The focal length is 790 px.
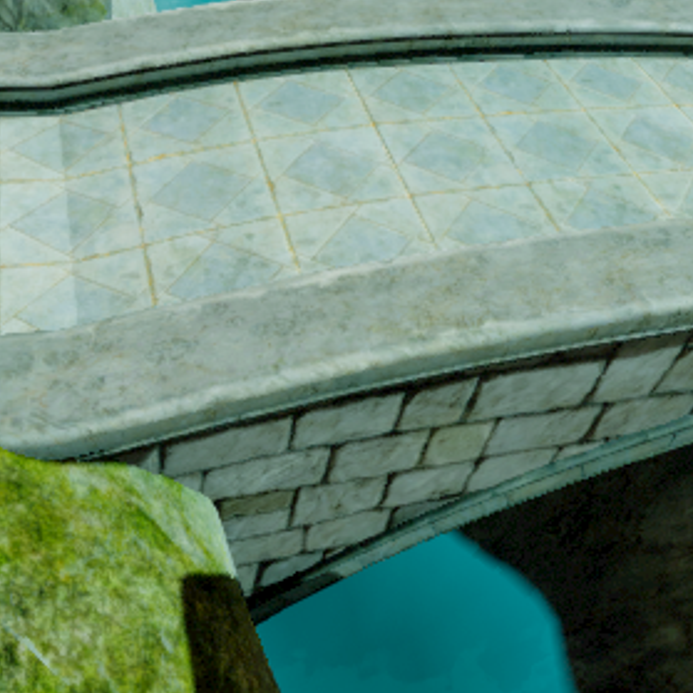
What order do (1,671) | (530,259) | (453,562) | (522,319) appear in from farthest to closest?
(453,562) > (530,259) > (522,319) > (1,671)

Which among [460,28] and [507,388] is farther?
[460,28]

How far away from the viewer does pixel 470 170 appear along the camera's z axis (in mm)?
5727

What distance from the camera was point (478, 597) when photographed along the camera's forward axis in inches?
514

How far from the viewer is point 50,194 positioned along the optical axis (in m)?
5.47

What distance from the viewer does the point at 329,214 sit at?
5.30 meters

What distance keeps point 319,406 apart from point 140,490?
109cm

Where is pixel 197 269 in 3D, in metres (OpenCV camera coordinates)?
(-0.94, -0.49, 4.99)

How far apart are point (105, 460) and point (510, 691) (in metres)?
10.1

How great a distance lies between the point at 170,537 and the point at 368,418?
1327mm

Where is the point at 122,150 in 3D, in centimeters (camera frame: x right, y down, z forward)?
(-163, -144, 576)

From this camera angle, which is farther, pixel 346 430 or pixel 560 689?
pixel 560 689

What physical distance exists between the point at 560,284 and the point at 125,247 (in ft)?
8.99

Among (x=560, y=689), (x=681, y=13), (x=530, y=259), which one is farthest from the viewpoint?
(x=560, y=689)

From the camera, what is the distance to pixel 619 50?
7100mm

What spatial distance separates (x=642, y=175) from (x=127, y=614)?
4.66 metres

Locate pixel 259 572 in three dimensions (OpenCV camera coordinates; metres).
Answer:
(-0.65, 1.69, 6.03)

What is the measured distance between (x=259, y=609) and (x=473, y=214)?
3597 mm

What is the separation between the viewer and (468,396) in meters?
4.93

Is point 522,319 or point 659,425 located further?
point 659,425

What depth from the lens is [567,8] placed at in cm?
687

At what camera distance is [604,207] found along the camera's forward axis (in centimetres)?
562

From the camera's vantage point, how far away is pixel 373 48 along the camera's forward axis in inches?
248
